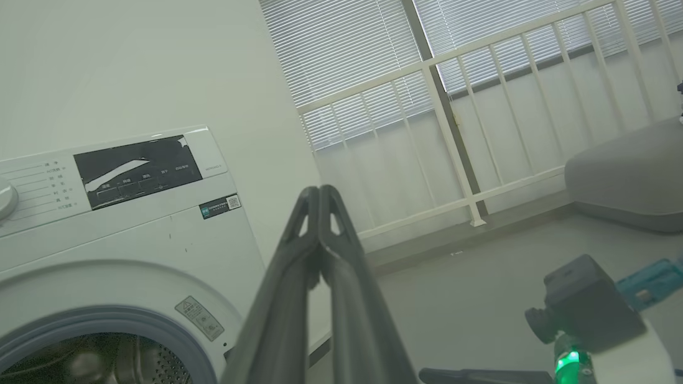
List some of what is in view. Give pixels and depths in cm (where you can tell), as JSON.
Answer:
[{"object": "white railing", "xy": [497, 84], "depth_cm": 154.8}, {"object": "grey cushion", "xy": [652, 176]}, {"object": "washing machine", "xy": [123, 239], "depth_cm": 40.5}]

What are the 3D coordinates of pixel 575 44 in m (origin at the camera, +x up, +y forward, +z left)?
(0.734, 1.454, -1.162)

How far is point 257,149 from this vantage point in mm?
1153

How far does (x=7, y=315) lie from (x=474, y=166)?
1.746 m

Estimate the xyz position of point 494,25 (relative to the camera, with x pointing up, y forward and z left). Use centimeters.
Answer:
(84.7, 149.0, -77.7)

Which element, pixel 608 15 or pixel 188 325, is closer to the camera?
pixel 188 325

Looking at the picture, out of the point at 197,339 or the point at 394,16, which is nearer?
the point at 197,339

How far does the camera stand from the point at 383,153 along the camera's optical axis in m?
1.678

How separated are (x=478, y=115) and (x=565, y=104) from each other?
428mm

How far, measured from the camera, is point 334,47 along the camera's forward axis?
1.574 meters

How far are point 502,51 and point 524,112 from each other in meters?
0.333

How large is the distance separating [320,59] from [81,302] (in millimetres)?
1503

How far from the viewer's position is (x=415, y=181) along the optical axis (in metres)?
1.700

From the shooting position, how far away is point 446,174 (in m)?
1.669

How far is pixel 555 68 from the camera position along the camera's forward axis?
149.7cm

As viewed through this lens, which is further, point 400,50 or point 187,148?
point 400,50

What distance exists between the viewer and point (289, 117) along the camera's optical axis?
4.244 feet

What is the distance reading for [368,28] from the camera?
60.66 inches
